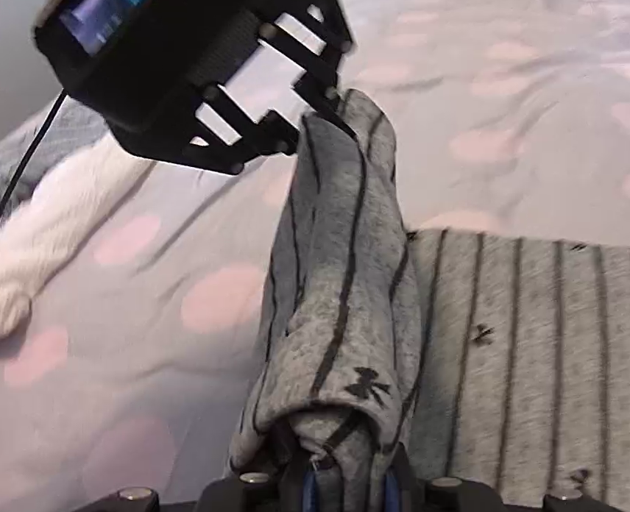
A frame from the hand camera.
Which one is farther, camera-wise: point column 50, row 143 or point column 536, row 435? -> point column 50, row 143
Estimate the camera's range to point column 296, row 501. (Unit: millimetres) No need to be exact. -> 93 mm
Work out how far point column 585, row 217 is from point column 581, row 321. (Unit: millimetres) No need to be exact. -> 142 mm
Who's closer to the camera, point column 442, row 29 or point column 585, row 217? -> point column 585, row 217
